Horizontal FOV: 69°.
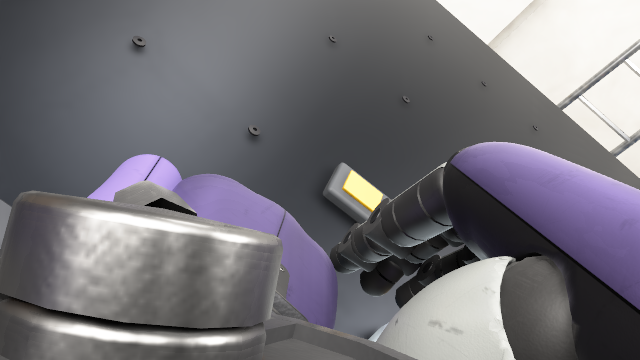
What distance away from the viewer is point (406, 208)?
0.809ft

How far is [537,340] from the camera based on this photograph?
11.1 cm

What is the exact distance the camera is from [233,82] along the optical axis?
86.2 cm

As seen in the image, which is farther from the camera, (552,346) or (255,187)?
(255,187)

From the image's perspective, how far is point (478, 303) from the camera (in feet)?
0.40

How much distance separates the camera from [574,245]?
11.5 centimetres

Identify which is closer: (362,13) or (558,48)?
(362,13)

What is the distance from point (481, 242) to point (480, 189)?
0.02m

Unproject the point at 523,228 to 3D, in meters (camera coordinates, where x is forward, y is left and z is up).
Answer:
(0.135, -0.059, -0.014)

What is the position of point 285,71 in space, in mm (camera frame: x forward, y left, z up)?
(975, 73, 228)

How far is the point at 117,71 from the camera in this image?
723 mm

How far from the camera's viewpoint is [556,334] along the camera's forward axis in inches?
4.30

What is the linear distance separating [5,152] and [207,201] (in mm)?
479

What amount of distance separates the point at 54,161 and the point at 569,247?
61.5cm

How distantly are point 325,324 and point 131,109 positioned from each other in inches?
23.68

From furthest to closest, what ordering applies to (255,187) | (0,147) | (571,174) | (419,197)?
(255,187) → (0,147) → (419,197) → (571,174)

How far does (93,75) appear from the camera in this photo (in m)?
0.69

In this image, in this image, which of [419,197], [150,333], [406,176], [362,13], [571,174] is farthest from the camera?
[362,13]

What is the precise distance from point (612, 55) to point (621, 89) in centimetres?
28.1

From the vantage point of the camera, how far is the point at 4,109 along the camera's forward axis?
1.923 feet

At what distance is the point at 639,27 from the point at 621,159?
106.1 centimetres

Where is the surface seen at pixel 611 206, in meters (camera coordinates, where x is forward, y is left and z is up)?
(0.116, -0.073, -0.007)

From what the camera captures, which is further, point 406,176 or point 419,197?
point 406,176
